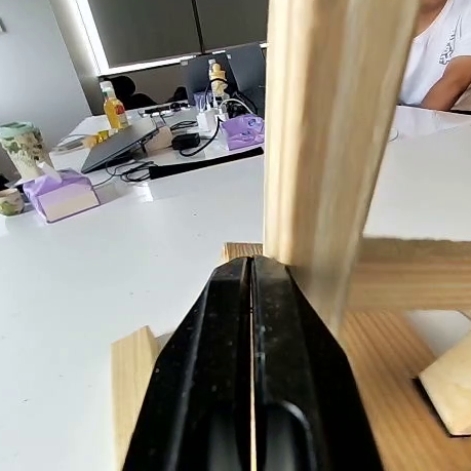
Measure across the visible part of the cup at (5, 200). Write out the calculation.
Physical size ≈ 5.0 cm
Opposite edges: (2, 191), (11, 215)
Size in pixels = √((11 − 2)² + (215 − 191)²) = 26 px
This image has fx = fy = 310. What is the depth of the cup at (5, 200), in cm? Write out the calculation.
Depth = focal length × physical size ÷ size in pixels = 310 × 5.0 ÷ 26 = 59.6 cm
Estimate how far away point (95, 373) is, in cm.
27.0
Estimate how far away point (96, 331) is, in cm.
31.3
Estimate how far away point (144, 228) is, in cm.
49.8
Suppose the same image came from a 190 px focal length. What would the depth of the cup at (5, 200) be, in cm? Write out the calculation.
Depth = focal length × physical size ÷ size in pixels = 190 × 5.0 ÷ 26 = 36.5 cm
